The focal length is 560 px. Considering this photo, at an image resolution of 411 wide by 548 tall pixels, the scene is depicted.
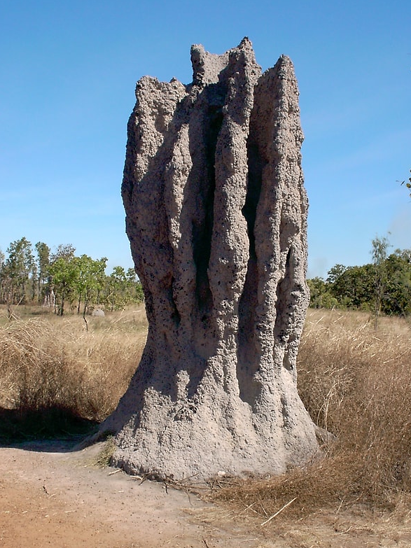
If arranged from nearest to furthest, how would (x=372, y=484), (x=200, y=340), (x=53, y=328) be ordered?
1. (x=372, y=484)
2. (x=200, y=340)
3. (x=53, y=328)

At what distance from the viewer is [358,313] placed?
17.2 m

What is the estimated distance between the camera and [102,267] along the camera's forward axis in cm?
1963

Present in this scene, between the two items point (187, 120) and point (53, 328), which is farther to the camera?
point (53, 328)

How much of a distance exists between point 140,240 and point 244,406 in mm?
1684

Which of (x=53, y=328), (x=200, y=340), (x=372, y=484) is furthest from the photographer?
(x=53, y=328)

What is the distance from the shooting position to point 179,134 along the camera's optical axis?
4.79 m

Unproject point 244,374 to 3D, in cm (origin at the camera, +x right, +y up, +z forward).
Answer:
(33, -85, 469)

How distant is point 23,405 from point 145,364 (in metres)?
2.30

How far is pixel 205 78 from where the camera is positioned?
17.3 ft

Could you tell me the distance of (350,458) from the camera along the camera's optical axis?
4.48 m

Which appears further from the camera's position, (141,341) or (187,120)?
(141,341)

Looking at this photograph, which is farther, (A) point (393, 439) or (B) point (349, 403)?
(B) point (349, 403)

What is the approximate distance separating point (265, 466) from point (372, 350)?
431 centimetres

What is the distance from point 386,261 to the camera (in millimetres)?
18600

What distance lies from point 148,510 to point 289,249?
240cm

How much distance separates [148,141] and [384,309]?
56.9 feet

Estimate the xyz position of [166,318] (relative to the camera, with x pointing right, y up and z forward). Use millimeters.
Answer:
(-345, -394, 4888)

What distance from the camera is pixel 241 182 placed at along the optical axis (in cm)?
462

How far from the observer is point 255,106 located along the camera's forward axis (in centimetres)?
494

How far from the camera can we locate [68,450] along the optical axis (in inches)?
202

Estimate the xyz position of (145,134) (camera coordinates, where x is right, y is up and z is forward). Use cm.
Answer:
(-52, 122, 487)

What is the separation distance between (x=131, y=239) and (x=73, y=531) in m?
2.44
